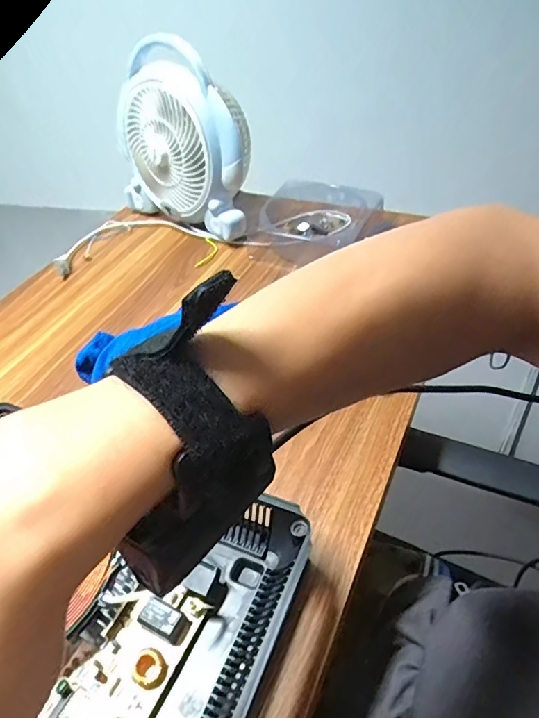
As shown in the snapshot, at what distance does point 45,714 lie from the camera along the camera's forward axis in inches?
12.35

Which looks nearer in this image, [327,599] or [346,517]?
[327,599]

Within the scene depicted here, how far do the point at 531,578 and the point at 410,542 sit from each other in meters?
0.15

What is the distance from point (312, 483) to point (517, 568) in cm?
34.1

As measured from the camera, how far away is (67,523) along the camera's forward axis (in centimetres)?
13.1

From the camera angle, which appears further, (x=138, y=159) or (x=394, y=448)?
(x=138, y=159)

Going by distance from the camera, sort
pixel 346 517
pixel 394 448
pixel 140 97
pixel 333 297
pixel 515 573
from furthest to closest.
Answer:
1. pixel 140 97
2. pixel 515 573
3. pixel 394 448
4. pixel 346 517
5. pixel 333 297

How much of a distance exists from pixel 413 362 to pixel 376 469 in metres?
0.26

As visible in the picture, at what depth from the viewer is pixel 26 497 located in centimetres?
13.0

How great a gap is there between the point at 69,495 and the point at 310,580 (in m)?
0.29

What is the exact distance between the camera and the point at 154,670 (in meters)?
0.32

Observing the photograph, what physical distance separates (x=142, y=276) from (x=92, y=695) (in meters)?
0.53

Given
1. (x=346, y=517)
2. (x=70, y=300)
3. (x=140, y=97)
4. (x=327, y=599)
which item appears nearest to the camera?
(x=327, y=599)

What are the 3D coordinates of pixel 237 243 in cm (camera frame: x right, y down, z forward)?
(-5.1, -18.3, 77.2)

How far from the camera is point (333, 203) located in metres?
0.81

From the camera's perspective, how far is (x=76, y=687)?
0.33 meters

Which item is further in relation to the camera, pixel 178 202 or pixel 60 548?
pixel 178 202

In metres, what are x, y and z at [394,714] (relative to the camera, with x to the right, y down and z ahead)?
(0.095, 0.271, 0.372)

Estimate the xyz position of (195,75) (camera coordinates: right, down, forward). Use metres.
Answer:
(-0.104, -0.400, 0.688)

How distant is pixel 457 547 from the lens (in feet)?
2.10

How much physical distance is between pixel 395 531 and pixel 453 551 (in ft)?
0.25

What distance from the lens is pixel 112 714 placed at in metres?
0.31

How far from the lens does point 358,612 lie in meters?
0.47
